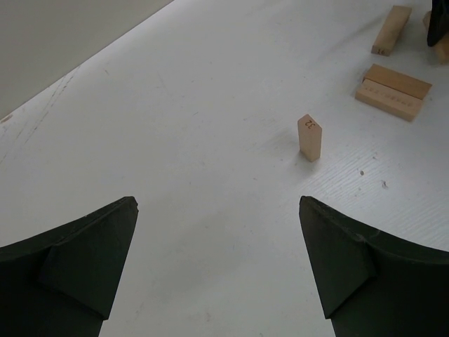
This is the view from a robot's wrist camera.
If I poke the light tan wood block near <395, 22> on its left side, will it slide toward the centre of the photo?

no

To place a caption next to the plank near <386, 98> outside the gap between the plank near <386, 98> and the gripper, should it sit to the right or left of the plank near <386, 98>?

right

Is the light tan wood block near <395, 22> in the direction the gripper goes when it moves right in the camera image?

yes

